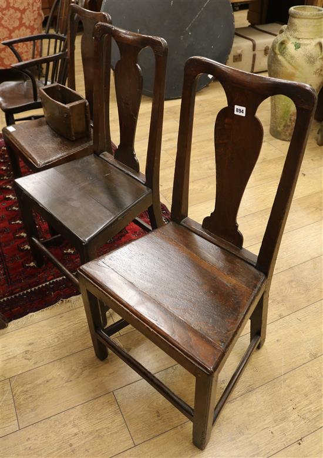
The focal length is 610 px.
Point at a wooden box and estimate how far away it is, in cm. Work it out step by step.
Pixel: (66, 111)
Opposite edges: (46, 86), (85, 136)
Size in the image = √((85 − 46)² + (136 − 86)²) = 63 px
Actual size ≈ 23.3 cm
Depth = focal length × actual size ÷ size in the image = 610 × 23.3 ÷ 63 = 225.6 cm
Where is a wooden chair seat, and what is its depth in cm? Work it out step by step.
Pixel: (179, 290)
Opposite edges: (100, 257), (243, 317)
Size in the image = √((243 − 100)² + (317 − 257)²) = 155 px
Actual size ≈ 41.5 cm
Depth = focal length × actual size ÷ size in the image = 610 × 41.5 ÷ 155 = 163.3 cm
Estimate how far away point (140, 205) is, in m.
1.956
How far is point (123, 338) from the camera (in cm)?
202.1
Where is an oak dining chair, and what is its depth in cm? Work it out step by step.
Pixel: (205, 256)
Opposite edges: (143, 400), (258, 77)
Size in the image = √((258 − 143)² + (400 − 77)²) = 343 px
Actual size ≈ 91.5 cm
Depth = focal length × actual size ÷ size in the image = 610 × 91.5 ÷ 343 = 162.7 cm
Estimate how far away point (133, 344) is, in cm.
200.2
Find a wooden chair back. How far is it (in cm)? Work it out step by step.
Pixel: (240, 152)
Opposite edges: (240, 71), (258, 268)
Size in the image = √((258 − 240)² + (268 − 71)²) = 198 px
Actual size ≈ 51.7 cm
Depth = focal length × actual size ÷ size in the image = 610 × 51.7 ÷ 198 = 159.3 cm
